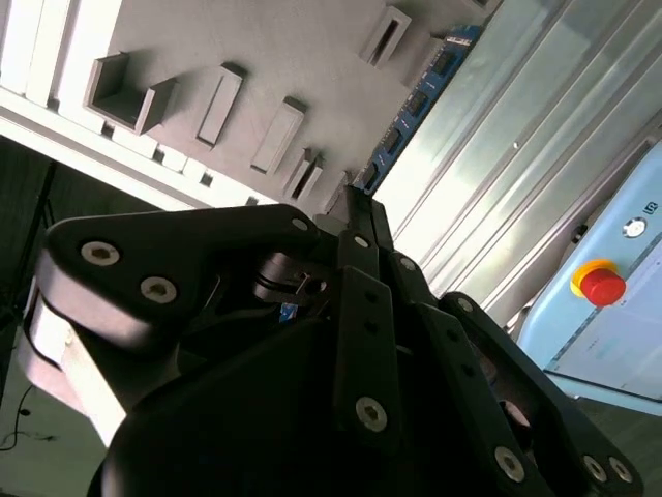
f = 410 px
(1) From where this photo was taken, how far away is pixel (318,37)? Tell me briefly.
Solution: 269mm, roughly.
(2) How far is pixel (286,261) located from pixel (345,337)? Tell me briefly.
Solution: About 35mm, straight-line.
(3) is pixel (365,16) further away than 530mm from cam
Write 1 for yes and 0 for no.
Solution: 0
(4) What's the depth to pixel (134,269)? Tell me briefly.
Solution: About 75mm from the camera.
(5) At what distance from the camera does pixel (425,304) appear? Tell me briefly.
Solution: Looks like 106mm.
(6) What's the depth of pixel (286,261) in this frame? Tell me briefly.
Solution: I'd say 110mm.
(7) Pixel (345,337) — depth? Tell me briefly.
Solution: Close to 81mm.
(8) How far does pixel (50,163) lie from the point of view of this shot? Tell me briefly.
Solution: Roughly 1129mm from the viewpoint.
